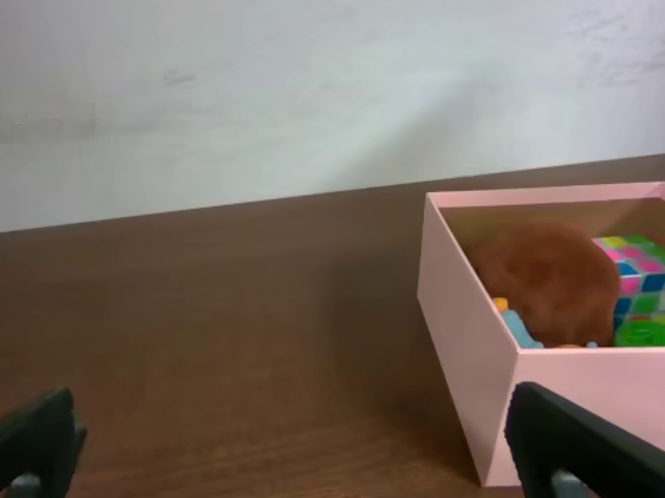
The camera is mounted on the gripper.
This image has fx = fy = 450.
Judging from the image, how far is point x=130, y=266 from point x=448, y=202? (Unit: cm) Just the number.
34.2
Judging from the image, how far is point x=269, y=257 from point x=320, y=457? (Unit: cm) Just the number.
25.4
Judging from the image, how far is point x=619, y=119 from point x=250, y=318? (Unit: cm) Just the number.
62.8
